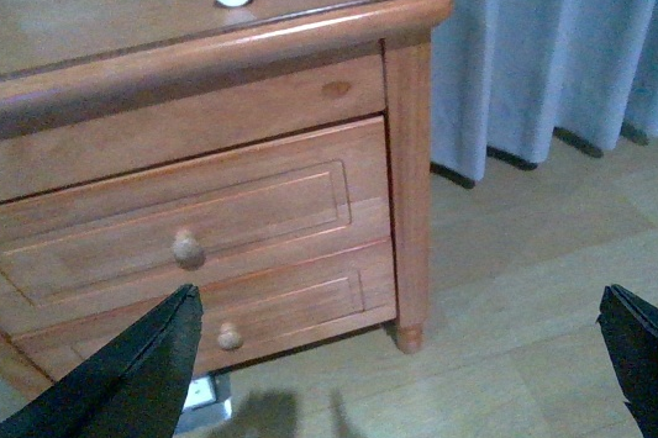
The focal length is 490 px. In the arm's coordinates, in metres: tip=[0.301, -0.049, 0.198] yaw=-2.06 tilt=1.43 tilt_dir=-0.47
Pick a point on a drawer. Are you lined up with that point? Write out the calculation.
Drawer: at (64, 256)
Going straight down, the gripper lands: below the image
Offset right in the image ≈ -0.281 m
Offset up in the image ≈ 0.221 m
Image right, in the arm's axes = (cos(yaw), sin(yaw)) = (cos(-2.06), sin(-2.06)) = (-0.470, -0.883)
Image up, in the arm's axes = (-sin(yaw), cos(yaw)) = (0.883, -0.470)
Move = offset right × image right + offset up × image up = -0.281 × (-0.470, -0.883) + 0.221 × (0.883, -0.470) = (0.327, 0.144) m
Target = tip + move = (0.301, -0.049) + (0.327, 0.144) = (0.628, 0.095) m
Length of the move = √(0.327² + 0.144²) = 0.357 m
Lined up (within 0.02 m)? 0.357 ≥ 0.02, so no
